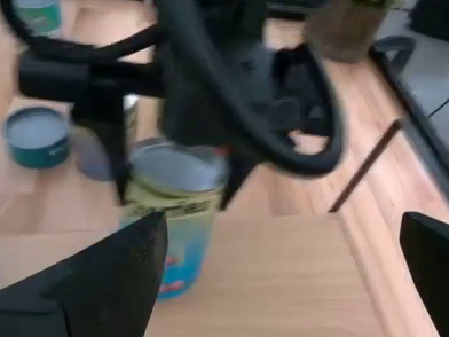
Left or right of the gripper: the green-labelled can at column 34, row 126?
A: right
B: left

B

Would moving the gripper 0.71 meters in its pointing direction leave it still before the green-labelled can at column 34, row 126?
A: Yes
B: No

B

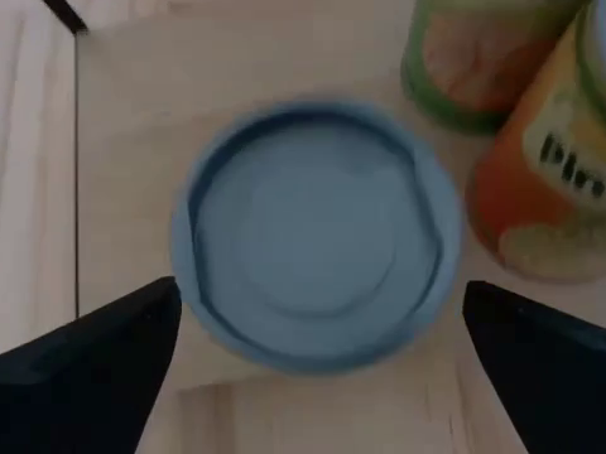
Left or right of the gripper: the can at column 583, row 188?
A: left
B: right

B

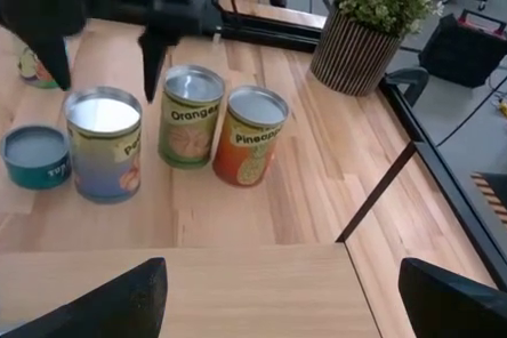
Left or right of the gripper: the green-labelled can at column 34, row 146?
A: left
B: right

A

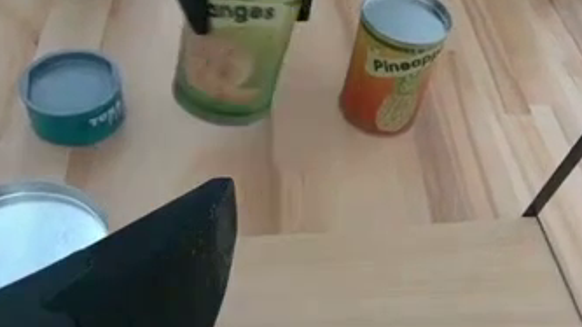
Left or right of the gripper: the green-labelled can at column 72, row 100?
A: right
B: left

B

